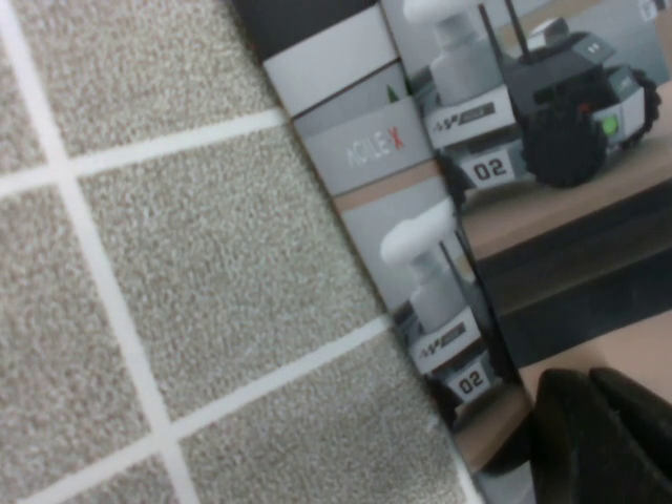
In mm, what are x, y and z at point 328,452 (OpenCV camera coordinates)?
(-1, 27, 90)

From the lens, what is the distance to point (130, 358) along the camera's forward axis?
0.249 ft

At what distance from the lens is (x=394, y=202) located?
0.314 feet

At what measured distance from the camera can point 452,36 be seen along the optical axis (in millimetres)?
90

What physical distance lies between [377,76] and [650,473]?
0.207ft

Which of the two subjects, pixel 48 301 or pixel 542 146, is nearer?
pixel 48 301

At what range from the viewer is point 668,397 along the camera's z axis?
0.347 ft

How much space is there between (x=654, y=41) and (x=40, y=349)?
0.298 feet

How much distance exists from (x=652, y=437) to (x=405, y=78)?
6.1cm

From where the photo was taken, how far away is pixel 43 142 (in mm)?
72

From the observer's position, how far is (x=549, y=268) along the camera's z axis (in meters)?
0.101

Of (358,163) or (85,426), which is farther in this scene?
(358,163)

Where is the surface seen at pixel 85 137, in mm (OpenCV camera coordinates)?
(-29, -14, 74)

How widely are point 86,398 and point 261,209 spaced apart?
3.2 centimetres

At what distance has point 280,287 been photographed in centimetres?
8.7

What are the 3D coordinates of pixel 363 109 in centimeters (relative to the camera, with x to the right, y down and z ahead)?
(0.5, -2.2, 9.2)

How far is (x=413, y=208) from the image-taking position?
0.317 feet

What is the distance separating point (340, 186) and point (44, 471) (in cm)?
5.2

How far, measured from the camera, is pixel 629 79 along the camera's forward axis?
0.093 meters

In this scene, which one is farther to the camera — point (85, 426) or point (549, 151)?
point (549, 151)

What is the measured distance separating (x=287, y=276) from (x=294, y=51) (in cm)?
3.1
